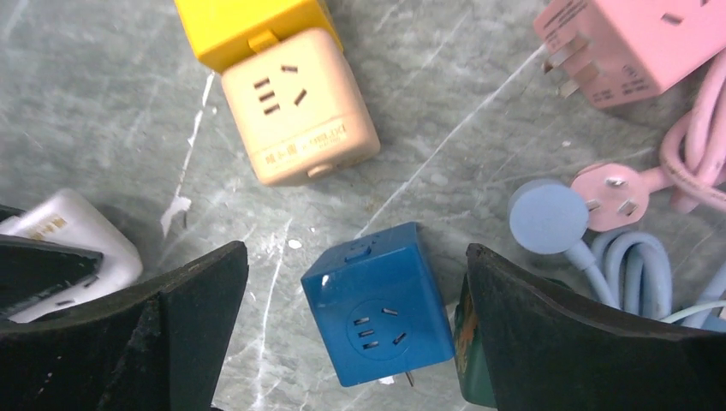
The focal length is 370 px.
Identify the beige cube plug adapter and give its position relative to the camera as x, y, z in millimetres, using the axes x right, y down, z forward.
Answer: [-29, -36, 163]
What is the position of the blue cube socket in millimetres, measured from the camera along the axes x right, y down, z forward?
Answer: [0, 37, 171]
